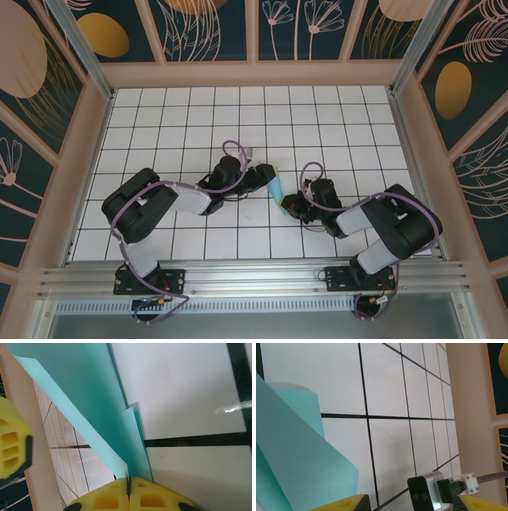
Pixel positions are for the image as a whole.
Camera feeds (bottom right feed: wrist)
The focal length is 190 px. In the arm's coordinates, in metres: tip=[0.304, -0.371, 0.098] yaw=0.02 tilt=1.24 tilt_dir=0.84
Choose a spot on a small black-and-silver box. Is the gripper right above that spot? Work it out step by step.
Small black-and-silver box: pixel (425, 494)
Where the gripper would land: (297, 499)
Offset right in the picture ≈ 0.101 m
Offset up in the picture ≈ 0.004 m
Picture right, in the arm's axes = (cos(yaw), sin(yaw)) = (cos(0.02), sin(0.02)) = (1.000, 0.020)
Picture up, in the arm's axes = (-sin(yaw), cos(yaw)) = (-0.020, 1.000)
Move = offset right × picture right + offset up × picture up = 0.101 × (1.000, 0.020) + 0.004 × (-0.020, 1.000) = (0.101, 0.006) m
Target = tip + move = (0.304, -0.371) + (0.101, 0.006) = (0.405, -0.365) m
Distance to move = √(0.101² + 0.006²) = 0.101 m
Lined up (within 0.02 m)? 0.101 ≥ 0.02, so no
